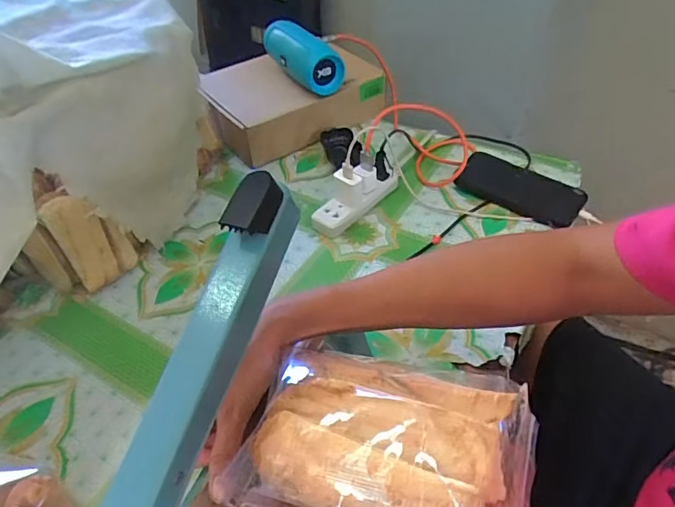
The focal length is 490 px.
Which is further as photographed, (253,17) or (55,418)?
(253,17)

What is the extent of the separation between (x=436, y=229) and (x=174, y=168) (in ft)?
1.127

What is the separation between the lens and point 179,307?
22.50 inches

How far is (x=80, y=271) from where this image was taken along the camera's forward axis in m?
0.558

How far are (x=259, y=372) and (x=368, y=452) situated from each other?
11.0 cm

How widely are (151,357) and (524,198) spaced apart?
50.0 cm

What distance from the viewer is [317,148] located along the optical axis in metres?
0.768

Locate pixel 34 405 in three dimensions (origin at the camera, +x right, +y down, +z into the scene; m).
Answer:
(-0.302, 0.151, 0.491)

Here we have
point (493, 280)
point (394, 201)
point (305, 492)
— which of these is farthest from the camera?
point (394, 201)

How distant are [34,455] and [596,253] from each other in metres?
0.503

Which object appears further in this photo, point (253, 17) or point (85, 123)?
point (253, 17)

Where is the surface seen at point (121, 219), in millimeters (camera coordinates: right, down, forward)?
(-240, -37, 545)

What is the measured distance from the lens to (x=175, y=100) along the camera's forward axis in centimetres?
58.7

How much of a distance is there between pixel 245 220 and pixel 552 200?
1.587 ft

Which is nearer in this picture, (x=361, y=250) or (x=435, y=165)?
(x=361, y=250)

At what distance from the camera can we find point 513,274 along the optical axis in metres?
0.331

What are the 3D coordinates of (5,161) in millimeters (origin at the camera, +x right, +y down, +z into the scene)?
(-271, -75, 400)

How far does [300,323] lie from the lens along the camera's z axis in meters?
0.349

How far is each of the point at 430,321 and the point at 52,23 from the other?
0.581 meters

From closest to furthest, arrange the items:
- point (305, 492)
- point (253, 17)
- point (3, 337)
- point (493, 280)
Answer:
point (305, 492)
point (493, 280)
point (3, 337)
point (253, 17)

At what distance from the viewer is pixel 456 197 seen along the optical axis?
2.181 ft

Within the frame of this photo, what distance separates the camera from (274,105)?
2.475 feet

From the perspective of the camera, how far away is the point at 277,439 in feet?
0.954
